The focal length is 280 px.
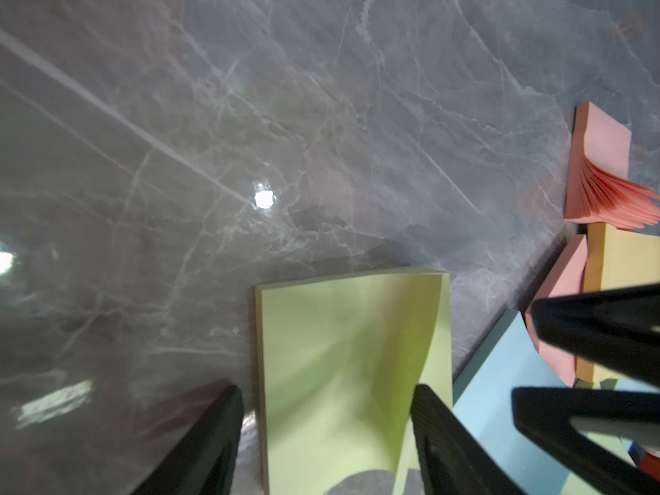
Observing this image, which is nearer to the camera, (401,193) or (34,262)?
(34,262)

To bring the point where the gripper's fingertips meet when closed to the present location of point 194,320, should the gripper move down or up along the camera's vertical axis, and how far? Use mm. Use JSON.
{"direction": "up", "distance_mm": 26}

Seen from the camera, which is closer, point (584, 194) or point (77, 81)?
point (77, 81)

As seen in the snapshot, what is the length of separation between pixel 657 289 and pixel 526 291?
12.2 centimetres

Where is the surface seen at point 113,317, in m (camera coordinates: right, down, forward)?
(-0.064, 0.019, 0.082)

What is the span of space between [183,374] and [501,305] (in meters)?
0.17

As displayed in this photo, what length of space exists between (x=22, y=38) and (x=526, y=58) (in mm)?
228

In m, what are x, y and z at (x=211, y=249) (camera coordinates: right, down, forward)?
(-0.040, 0.001, 0.093)

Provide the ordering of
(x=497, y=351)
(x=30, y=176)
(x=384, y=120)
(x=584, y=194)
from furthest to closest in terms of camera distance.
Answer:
1. (x=584, y=194)
2. (x=497, y=351)
3. (x=384, y=120)
4. (x=30, y=176)

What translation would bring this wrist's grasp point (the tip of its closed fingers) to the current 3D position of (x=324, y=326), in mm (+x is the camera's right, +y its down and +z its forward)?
(-2, -21, 9)

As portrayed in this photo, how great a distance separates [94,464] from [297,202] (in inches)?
3.87

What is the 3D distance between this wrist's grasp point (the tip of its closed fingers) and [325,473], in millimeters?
41

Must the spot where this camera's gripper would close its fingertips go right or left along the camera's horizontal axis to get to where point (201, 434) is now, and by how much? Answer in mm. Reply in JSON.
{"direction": "left", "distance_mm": 32}

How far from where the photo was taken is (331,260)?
114 millimetres

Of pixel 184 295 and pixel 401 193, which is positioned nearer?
pixel 184 295

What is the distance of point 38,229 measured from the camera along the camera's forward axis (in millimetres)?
73

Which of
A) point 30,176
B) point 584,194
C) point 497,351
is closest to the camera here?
point 30,176

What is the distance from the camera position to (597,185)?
0.602ft

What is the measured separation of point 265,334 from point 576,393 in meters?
0.10

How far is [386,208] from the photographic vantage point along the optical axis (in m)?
0.12

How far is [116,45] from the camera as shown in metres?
0.08

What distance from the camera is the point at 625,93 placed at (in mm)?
231

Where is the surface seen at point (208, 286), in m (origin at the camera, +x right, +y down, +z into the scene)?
(-0.041, 0.012, 0.093)

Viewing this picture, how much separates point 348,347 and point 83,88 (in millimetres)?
113

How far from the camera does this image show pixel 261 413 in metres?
0.10

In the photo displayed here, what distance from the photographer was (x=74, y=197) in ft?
0.25

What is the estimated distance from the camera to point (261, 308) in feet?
0.32
